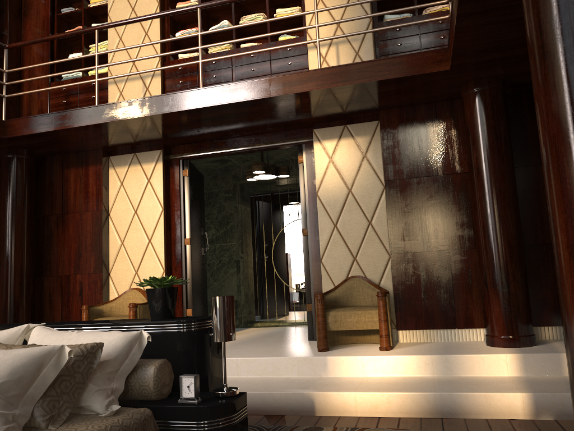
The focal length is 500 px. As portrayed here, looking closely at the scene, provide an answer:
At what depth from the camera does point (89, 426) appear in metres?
1.58

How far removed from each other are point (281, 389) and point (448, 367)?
1099mm

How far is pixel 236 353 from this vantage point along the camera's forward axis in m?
3.87

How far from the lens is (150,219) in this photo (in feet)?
15.7

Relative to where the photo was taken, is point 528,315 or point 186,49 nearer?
point 528,315

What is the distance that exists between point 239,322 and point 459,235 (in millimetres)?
3148

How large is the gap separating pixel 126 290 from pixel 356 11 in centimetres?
330

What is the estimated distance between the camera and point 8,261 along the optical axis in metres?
4.59

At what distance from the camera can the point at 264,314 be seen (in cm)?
635

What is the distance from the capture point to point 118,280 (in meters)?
4.79

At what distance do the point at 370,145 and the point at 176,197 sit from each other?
1949 mm

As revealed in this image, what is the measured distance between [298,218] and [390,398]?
12.1 feet

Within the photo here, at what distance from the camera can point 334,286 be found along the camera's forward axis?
424 cm

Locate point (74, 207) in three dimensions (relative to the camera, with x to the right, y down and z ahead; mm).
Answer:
(-2096, -80, 4911)

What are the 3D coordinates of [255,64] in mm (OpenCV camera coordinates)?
(-297, -1440, 4738)

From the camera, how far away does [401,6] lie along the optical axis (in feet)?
15.5

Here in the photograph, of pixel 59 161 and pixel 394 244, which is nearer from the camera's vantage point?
pixel 394 244

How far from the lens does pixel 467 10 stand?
269 centimetres

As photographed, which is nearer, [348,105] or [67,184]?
[348,105]

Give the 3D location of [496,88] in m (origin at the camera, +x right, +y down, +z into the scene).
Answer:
(1.53, -0.93, 3.63)

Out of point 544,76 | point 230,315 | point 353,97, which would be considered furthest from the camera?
point 353,97

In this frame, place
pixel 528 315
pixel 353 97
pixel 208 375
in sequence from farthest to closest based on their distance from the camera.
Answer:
pixel 353 97 > pixel 528 315 > pixel 208 375

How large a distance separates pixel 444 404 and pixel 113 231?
135 inches
